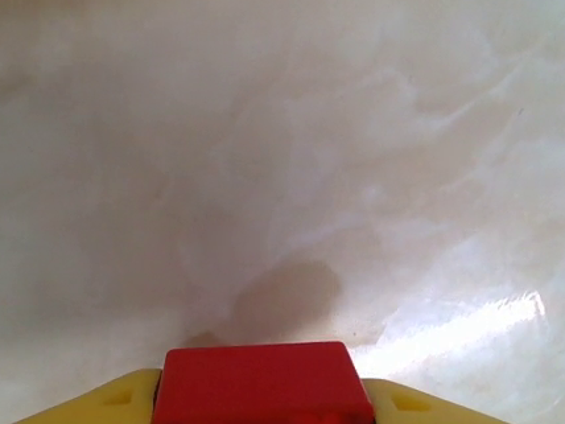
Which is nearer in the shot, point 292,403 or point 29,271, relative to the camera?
point 292,403

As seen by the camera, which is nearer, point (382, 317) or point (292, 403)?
point (292, 403)

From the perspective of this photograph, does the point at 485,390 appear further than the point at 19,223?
Yes

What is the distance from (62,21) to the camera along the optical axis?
102mm

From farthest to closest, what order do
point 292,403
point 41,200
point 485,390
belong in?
1. point 485,390
2. point 41,200
3. point 292,403

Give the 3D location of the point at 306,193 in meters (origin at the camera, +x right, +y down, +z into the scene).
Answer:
(0.005, -0.004, 0.115)

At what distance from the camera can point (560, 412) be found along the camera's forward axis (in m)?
0.133

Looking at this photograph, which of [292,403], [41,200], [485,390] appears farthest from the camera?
[485,390]

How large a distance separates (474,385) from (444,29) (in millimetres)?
84

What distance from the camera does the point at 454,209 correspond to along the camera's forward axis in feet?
0.392

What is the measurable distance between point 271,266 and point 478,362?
0.057 metres

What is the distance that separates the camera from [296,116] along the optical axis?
111 millimetres

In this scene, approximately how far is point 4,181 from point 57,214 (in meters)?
0.013

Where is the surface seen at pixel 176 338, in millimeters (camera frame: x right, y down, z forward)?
(-24, 29, 117)

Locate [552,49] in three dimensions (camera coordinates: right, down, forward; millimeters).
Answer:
(59, -36, 116)

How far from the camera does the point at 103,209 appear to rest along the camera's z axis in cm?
11.0

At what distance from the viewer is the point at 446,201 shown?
119 mm

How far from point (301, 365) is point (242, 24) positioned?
68 mm

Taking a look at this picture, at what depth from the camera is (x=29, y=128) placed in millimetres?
105

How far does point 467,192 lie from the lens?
11.9cm

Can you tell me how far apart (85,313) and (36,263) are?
0.050 feet

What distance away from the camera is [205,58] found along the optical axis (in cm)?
10.7

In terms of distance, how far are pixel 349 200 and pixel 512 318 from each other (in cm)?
5.1
